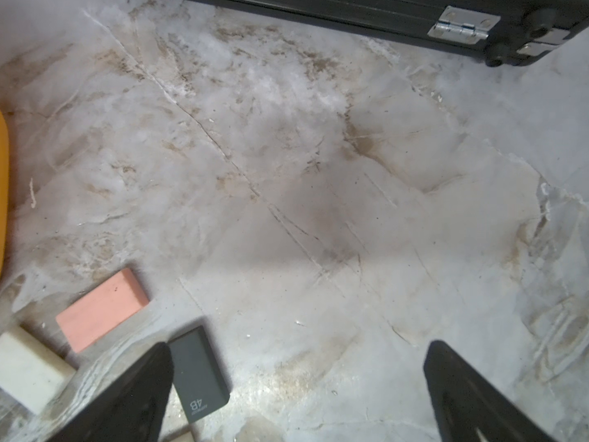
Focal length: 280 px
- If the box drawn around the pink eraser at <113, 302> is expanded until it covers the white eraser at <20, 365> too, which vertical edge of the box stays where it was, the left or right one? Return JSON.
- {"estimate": "right"}
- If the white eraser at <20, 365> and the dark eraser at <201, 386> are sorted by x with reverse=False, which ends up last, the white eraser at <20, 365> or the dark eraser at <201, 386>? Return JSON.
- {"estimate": "the dark eraser"}
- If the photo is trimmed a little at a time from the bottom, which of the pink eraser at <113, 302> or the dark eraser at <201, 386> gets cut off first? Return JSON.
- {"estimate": "the dark eraser"}
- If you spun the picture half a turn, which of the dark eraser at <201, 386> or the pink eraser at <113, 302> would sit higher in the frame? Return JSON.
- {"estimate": "the dark eraser"}
